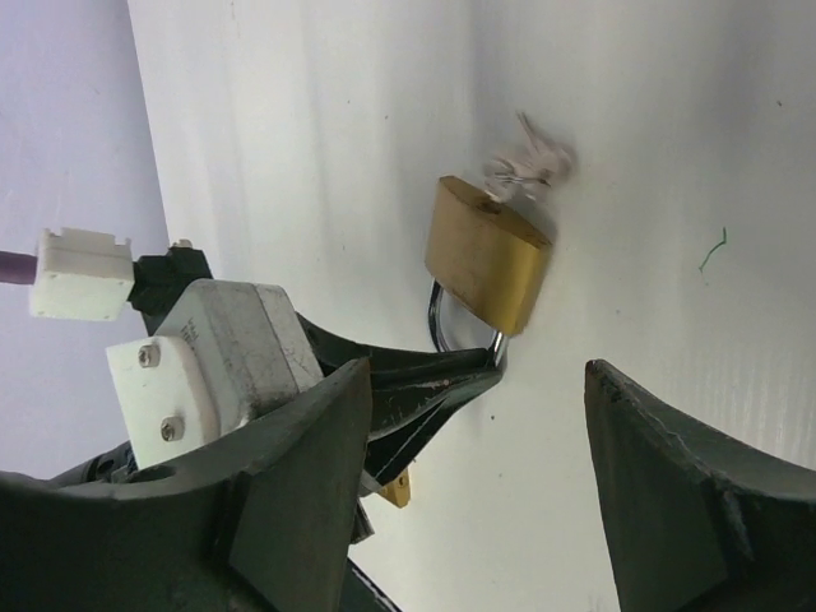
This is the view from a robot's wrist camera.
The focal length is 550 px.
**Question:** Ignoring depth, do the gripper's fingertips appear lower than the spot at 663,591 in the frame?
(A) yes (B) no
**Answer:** B

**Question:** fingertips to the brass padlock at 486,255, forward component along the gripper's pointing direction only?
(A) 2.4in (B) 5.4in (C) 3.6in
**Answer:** C

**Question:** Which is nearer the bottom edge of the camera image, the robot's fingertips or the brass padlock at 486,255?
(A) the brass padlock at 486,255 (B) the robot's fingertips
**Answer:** B

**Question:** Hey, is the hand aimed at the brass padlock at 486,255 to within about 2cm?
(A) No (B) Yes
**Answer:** A

